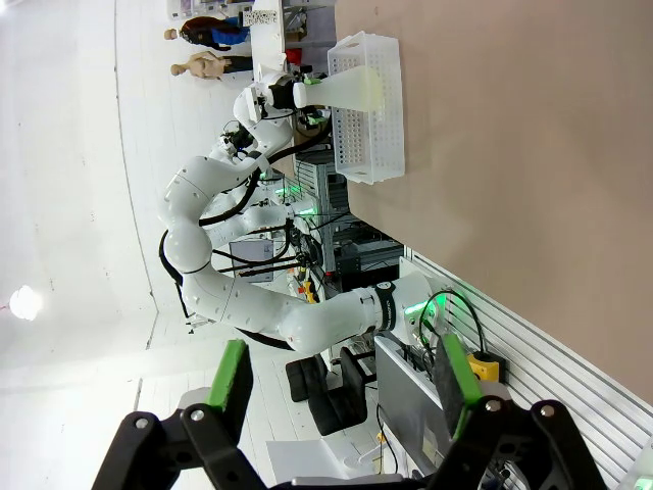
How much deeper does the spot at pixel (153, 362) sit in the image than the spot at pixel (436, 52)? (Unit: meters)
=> 2.50 meters
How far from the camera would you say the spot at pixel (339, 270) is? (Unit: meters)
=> 2.15 meters
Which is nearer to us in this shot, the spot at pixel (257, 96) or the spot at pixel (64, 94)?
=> the spot at pixel (257, 96)
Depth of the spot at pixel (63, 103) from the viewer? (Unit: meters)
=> 2.80 meters
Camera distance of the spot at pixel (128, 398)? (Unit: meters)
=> 2.58 meters
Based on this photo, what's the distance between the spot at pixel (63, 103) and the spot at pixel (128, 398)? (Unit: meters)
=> 2.85 meters
